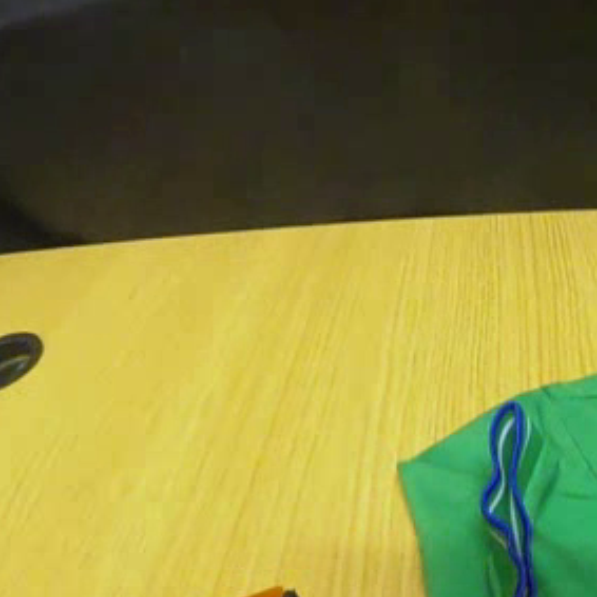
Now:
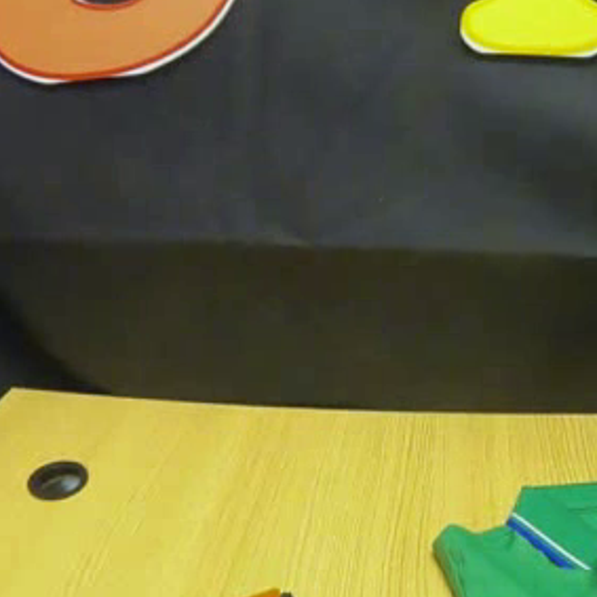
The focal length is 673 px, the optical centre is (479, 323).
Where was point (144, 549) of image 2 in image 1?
[115, 454]
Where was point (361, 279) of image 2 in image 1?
[444, 7]
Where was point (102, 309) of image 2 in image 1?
[67, 117]
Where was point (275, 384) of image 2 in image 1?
[322, 193]
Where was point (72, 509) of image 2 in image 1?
[16, 403]
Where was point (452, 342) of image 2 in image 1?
[588, 100]
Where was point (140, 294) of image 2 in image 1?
[115, 82]
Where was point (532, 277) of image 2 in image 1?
out of view
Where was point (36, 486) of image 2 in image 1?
out of view
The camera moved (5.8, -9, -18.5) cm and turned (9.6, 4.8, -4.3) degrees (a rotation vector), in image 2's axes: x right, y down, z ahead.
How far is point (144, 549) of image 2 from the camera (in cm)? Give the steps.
In image 1: (115, 454)
Lens distortion: too large to triangulate
Depth ≈ 39.8 cm
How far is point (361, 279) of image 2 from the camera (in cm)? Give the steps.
In image 1: (444, 7)
Lens distortion: too large to triangulate
Depth ≈ 51.3 cm
